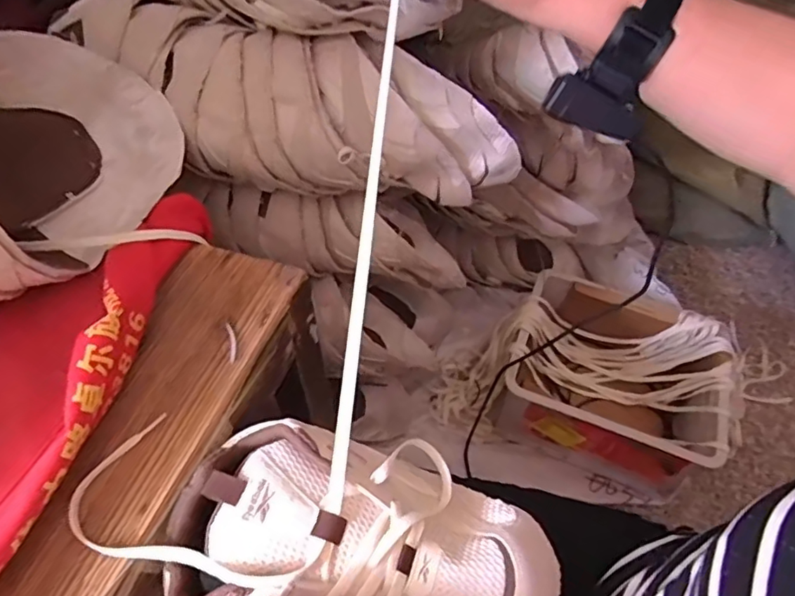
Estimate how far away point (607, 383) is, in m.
0.77
